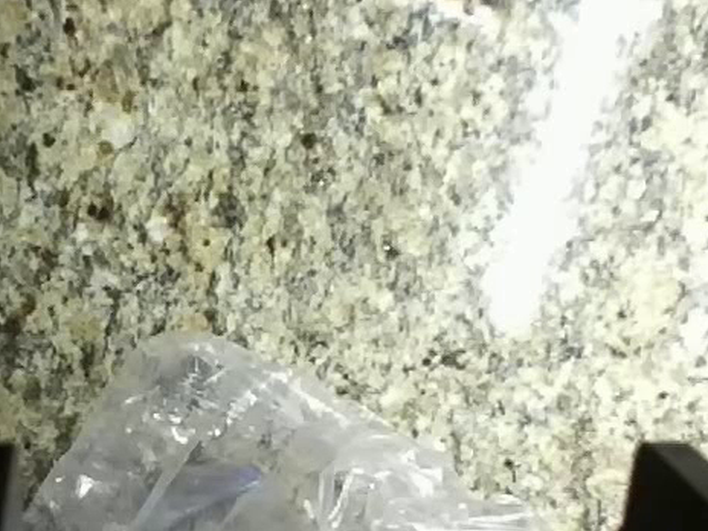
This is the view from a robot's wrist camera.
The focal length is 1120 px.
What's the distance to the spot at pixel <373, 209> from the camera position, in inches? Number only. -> 19.4
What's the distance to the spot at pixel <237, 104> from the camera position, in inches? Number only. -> 18.0
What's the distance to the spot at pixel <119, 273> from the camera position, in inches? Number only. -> 17.9
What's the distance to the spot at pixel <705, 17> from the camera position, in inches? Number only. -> 21.0
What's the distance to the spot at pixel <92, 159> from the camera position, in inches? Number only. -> 17.2
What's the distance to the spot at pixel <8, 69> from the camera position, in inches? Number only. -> 16.3
